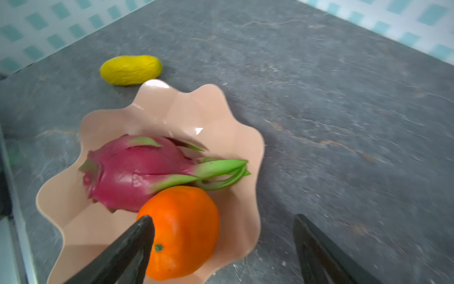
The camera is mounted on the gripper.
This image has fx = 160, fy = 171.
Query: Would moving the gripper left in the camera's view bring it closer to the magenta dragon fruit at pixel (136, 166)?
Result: Yes.
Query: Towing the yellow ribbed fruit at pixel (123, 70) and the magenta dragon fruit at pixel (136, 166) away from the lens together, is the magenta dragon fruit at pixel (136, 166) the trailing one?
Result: Yes.
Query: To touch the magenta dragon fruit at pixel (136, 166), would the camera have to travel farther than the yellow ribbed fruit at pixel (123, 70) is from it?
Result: No.
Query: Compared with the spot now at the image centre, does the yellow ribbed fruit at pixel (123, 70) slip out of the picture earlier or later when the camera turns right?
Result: Earlier.
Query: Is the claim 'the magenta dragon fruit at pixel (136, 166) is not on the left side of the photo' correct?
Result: No.
